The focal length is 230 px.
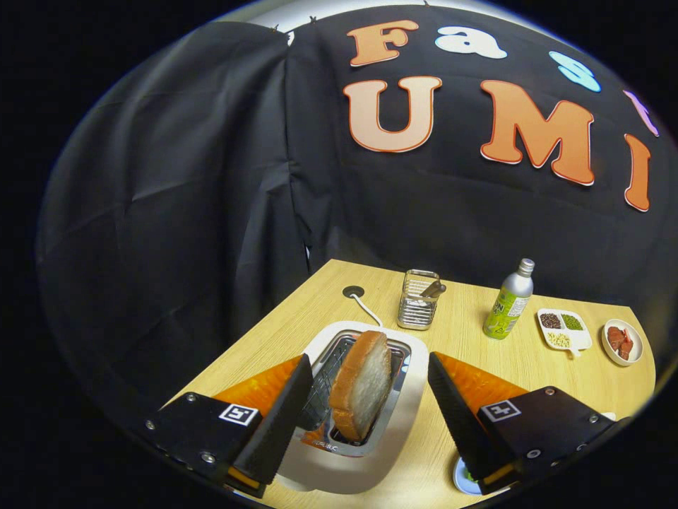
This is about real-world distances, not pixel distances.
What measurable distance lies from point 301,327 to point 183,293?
0.398 m

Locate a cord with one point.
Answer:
(366, 309)

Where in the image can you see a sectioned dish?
(563, 329)

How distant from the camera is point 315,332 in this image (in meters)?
0.449

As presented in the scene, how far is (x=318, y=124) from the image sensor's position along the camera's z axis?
74.3 cm

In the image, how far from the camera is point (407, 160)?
62.9 cm

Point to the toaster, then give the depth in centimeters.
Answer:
(399, 417), 13.1 centimeters

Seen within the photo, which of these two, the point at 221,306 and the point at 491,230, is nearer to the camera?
the point at 491,230

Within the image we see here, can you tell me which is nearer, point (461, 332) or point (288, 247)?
point (461, 332)

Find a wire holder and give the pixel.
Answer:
(418, 300)

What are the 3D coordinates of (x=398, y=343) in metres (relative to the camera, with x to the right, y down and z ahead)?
(0.058, 0.103, 0.213)

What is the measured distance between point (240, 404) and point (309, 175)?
2.877 feet

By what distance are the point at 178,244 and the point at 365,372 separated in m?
0.629

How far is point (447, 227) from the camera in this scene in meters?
0.646

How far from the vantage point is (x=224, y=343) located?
699mm

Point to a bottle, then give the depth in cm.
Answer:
(510, 300), 32.3 cm

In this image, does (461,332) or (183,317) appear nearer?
(461,332)

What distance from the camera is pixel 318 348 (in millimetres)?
213

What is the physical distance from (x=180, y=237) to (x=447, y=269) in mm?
827

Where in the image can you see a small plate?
[621,341]

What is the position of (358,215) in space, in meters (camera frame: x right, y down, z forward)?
(0.069, -0.162, 0.836)

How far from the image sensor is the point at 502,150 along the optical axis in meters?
0.444

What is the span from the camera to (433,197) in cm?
63.3
